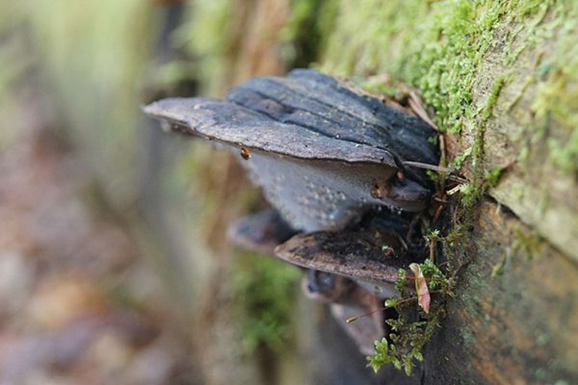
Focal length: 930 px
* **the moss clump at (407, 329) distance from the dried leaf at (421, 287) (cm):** 1.7
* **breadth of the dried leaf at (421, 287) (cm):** 0.3
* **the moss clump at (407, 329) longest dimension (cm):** 4.4
